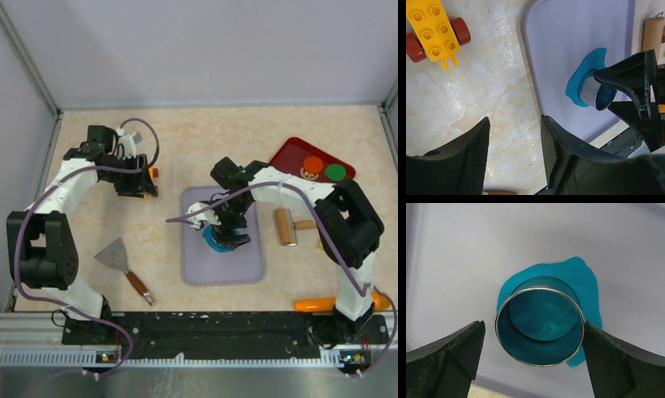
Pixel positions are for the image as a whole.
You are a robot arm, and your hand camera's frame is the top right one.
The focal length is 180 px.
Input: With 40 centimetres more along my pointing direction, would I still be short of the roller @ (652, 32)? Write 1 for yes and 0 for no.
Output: 0
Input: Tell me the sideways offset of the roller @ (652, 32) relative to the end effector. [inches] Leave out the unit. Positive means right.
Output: +10.5
